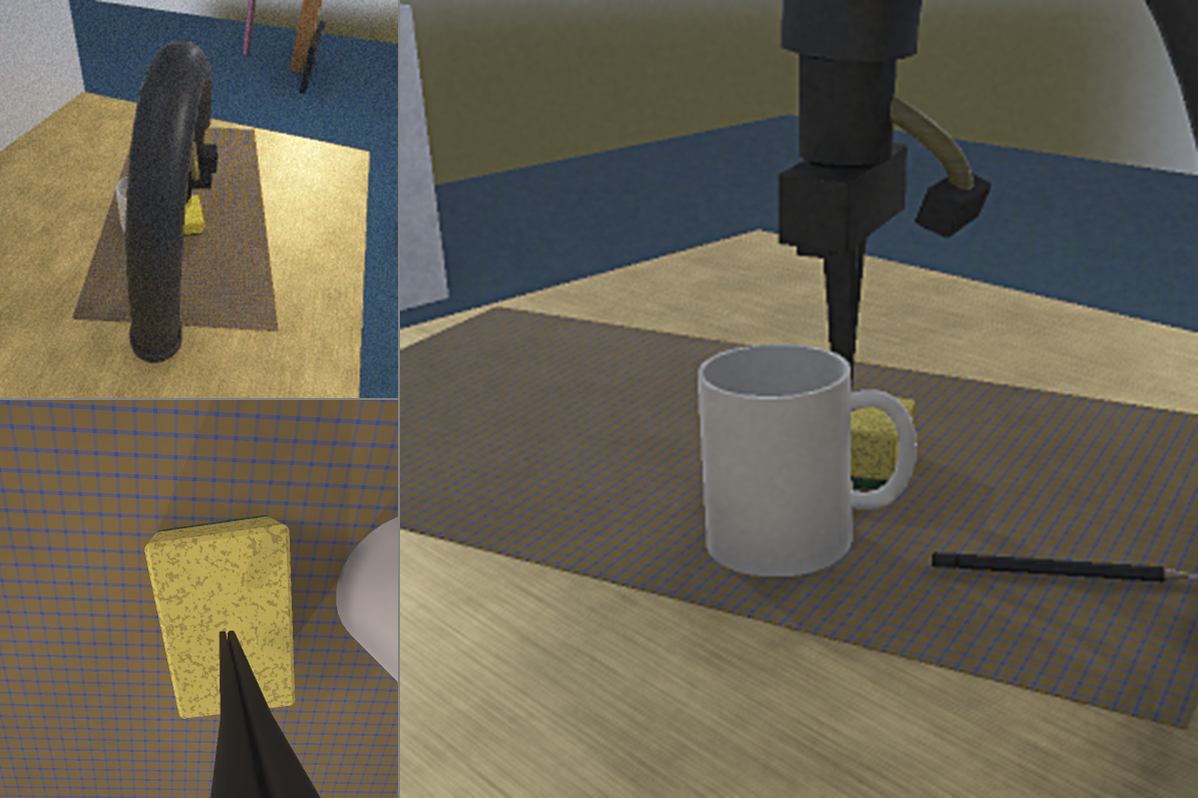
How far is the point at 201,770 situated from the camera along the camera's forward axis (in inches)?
8.80

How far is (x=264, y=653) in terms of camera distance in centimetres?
14.2

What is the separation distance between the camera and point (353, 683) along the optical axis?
0.196 metres

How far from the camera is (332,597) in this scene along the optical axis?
0.174 meters

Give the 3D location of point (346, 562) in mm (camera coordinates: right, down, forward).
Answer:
(81, -20, 166)

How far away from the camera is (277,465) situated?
0.487 ft

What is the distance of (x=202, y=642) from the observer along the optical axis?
140 mm

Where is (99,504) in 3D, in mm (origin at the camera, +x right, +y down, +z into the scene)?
(-50, -48, 155)

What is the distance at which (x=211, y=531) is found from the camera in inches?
5.15

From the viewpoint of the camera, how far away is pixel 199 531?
135mm

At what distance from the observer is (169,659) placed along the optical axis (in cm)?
14.5

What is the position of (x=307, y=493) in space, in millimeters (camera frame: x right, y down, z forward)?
(55, -53, 153)
